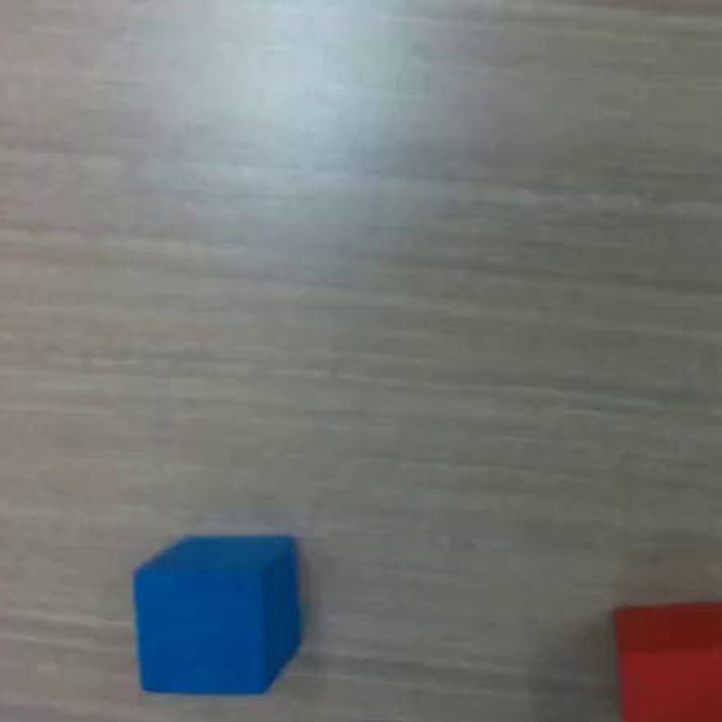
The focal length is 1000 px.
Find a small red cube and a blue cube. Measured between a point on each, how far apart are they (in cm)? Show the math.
Small red cube: at (688, 665), depth ≈ 19.1 cm
Blue cube: at (216, 599), depth ≈ 19.6 cm
Offset across the image ≈ 9.1 cm
Depth offset = 19.6 - 19.1 = 0.5 cm
Straight-line distance = sqrt(offset across the image^2 + depth offset^2) = sqrt(9.1^2 + 0.5^2) = 9.1 cm
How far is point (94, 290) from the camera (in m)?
0.217
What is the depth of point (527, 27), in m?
0.204
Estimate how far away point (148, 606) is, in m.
0.197
